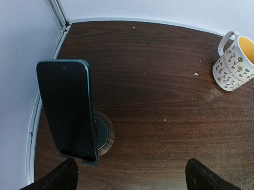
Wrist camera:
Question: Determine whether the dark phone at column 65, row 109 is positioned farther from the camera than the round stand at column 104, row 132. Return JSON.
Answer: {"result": false}

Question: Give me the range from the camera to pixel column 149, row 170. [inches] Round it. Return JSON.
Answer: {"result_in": 9}

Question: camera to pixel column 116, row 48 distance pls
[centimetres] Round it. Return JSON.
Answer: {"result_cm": 32}

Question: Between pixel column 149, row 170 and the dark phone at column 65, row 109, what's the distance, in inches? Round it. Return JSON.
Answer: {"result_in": 7}

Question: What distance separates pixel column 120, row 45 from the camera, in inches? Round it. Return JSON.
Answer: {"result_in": 13}

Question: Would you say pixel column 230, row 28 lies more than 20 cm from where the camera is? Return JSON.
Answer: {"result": true}

